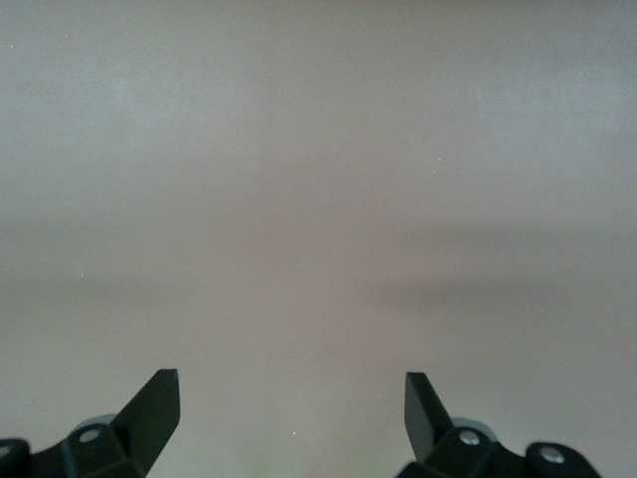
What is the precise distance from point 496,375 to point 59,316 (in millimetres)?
689

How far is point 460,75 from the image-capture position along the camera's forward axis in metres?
0.507

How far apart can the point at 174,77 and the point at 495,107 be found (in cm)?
43.2

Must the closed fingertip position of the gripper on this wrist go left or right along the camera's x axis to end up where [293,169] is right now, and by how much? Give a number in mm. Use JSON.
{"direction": "left", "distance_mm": 28}

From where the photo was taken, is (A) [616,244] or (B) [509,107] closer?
(B) [509,107]

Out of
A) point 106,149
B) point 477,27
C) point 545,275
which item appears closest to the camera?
point 477,27

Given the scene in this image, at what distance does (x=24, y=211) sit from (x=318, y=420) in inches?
21.63

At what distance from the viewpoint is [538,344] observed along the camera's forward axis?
0.592m

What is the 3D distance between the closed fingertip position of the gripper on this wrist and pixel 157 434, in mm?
56

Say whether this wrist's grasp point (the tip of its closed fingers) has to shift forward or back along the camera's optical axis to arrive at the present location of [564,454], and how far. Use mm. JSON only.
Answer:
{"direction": "back", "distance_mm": 70}

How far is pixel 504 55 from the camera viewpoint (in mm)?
501

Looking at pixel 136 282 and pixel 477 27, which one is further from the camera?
pixel 136 282

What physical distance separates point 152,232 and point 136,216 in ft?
0.104

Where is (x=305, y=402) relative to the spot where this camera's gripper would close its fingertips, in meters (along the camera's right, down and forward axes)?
(-0.015, 0.202, 0.457)

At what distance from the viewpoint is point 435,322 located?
58.6 cm

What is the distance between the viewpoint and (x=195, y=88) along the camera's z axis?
1.689ft

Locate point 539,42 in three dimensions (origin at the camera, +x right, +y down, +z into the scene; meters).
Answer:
(0.285, -0.258, 0.497)

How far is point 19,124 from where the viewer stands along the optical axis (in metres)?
0.527

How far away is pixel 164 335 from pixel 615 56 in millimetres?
745

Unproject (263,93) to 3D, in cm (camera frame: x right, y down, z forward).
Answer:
(-7.8, -19.8, 51.6)

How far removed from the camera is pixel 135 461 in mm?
120

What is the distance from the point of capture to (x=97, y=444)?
10.4 cm

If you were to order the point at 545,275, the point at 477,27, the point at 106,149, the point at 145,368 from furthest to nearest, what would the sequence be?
1. the point at 145,368
2. the point at 545,275
3. the point at 106,149
4. the point at 477,27

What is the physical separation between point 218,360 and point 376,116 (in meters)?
0.438

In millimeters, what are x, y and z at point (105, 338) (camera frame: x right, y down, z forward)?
(-338, 153, 599)

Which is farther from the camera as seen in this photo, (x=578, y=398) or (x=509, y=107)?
(x=578, y=398)

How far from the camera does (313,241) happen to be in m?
0.560
